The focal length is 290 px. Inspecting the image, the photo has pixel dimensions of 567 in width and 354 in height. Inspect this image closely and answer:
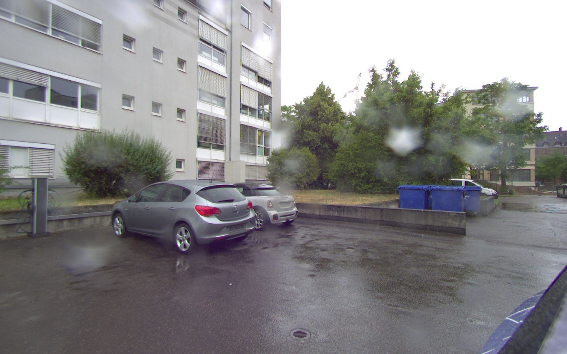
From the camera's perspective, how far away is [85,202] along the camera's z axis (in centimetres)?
944

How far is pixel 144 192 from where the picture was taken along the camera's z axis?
721cm

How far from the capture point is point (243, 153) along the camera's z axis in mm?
23495

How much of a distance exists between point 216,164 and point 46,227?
14.5 meters

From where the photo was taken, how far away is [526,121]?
3674 cm

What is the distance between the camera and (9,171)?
9838mm

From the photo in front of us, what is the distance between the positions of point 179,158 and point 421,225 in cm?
1445

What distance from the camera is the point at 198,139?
23.5 m

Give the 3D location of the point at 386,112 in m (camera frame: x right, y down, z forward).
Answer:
(6.33, -3.48, 17.38)

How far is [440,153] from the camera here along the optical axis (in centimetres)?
1685

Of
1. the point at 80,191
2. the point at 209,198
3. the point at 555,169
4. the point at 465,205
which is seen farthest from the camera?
the point at 555,169

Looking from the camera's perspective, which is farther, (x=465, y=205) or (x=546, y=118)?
(x=546, y=118)

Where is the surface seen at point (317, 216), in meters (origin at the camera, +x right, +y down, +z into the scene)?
(1.35, 1.48, 10.41)

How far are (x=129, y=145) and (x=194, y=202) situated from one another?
6.51m

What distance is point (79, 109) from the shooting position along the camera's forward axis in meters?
13.7

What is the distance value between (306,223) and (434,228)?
152 inches

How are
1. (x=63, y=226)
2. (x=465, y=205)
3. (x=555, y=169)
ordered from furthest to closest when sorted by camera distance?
(x=555, y=169)
(x=465, y=205)
(x=63, y=226)

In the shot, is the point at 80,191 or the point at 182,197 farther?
the point at 80,191

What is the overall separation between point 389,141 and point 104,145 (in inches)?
595

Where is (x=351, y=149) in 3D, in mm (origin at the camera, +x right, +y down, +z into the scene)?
(4481, -1459, 18352)

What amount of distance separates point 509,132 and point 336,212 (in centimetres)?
3672

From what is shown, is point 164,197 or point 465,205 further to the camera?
point 465,205

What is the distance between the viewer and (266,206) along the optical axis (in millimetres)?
8700
